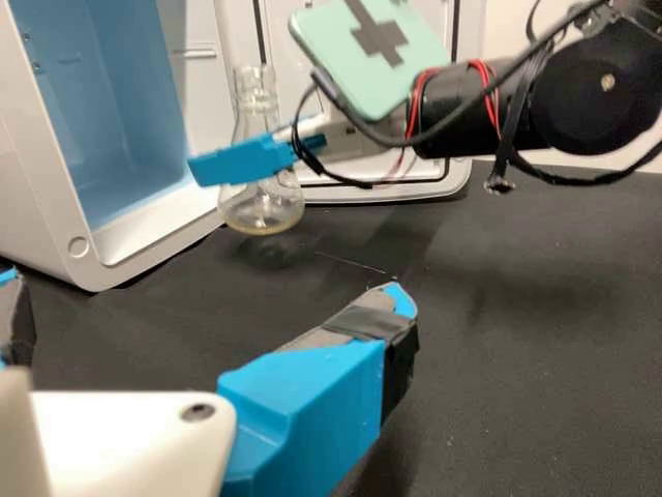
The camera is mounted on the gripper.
> For this image, determine the depth of pixel 76,106.
Options: 591 mm | 1157 mm
591 mm
> Give me the range from the camera to pixel 638,299.
Options: 362 mm | 730 mm
362 mm
> is pixel 116,318 further away than 180 mm from cam
Options: Yes | No
Yes
> How far back from the lens is pixel 456,197?
Options: 136 mm | 559 mm | 276 mm
559 mm
> camera to pixel 184,228 distance pls
Options: 487 mm | 1035 mm
487 mm
> Compare the depth of pixel 553,235 and pixel 658,465; which is closer to the camera?
Options: pixel 553,235 | pixel 658,465
pixel 658,465
